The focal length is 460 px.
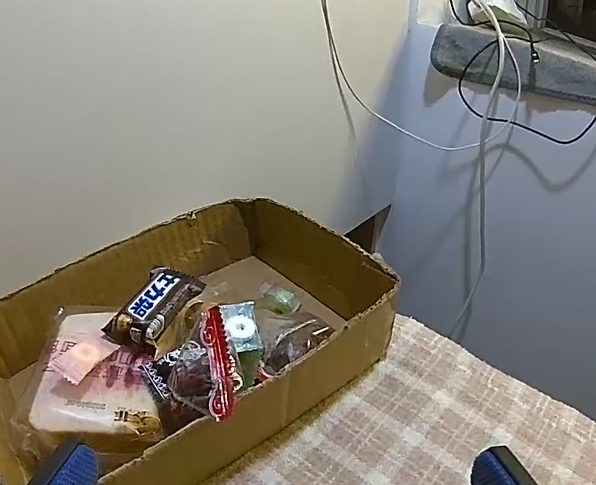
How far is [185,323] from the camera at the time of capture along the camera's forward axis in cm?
29.6

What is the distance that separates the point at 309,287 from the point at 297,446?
143mm

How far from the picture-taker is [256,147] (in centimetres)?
48.8

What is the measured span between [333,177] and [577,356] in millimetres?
490

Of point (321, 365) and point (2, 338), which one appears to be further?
point (2, 338)

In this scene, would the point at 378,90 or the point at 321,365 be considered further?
the point at 378,90

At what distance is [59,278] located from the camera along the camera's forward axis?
29.7 cm

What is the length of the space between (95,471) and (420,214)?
728 millimetres

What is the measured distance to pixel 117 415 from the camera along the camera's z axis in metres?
0.21

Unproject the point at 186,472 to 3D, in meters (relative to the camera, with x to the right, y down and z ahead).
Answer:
(-0.058, 0.117, 0.209)

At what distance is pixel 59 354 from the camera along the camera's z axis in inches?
9.55

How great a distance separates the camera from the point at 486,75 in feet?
1.91

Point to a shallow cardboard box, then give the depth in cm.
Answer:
(337, 361), 26.3 cm

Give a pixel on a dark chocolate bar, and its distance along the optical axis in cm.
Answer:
[156, 306], 27.3 cm

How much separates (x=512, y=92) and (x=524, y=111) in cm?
3.2

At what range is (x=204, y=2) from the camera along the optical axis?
36.1 centimetres

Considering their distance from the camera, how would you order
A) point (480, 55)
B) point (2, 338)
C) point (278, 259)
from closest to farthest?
point (2, 338) < point (278, 259) < point (480, 55)

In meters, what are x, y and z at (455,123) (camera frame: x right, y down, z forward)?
(0.242, -0.190, 0.661)

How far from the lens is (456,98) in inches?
25.22
